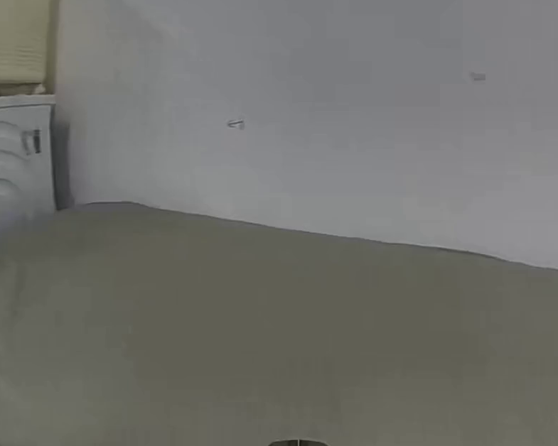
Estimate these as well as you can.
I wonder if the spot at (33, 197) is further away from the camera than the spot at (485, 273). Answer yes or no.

yes

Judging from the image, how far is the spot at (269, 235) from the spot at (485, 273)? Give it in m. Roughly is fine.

Looks like 0.53 m.

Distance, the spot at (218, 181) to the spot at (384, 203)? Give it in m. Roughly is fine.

About 0.48 m.

